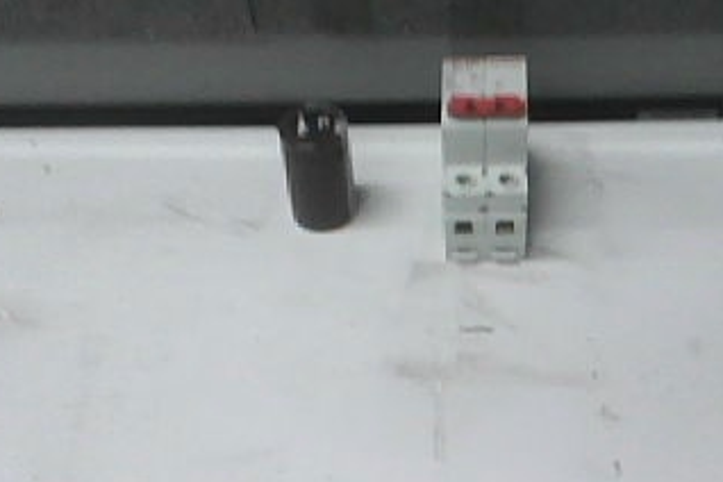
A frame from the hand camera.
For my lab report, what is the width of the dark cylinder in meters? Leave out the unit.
0.027
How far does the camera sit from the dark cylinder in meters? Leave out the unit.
0.470
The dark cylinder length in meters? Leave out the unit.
0.054
